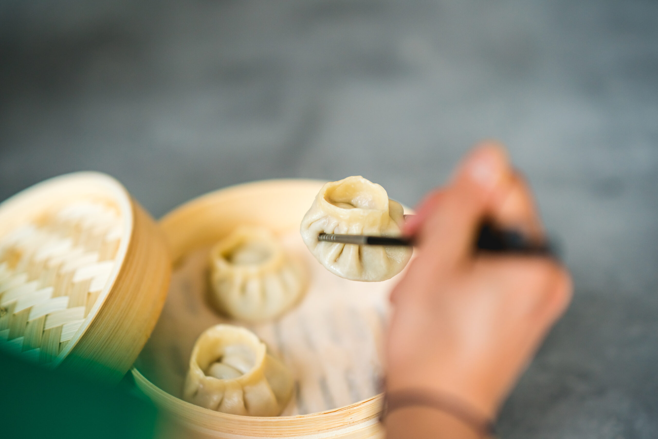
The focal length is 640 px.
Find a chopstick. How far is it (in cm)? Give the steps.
Position in the image: (482, 243)
Edges: (318, 237), (555, 247)
Span in the image = √((555 − 318)² + (247 − 237)²) = 237 px
Physical span ≈ 12.1 cm
Distance from the camera = focal length × physical span / span in the image = 640 × 12.1 / 237 = 32.7 cm
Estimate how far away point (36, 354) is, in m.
0.373
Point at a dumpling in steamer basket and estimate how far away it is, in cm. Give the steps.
Position in the image: (355, 220)
Edges: (322, 187), (392, 276)
Span in the image = √((392 − 322)² + (276 − 187)²) = 113 px
Physical span ≈ 6.7 cm
Distance from the camera = focal length × physical span / span in the image = 640 × 6.7 / 113 = 37.9 cm
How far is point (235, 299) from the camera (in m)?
0.520
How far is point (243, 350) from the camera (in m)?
0.450
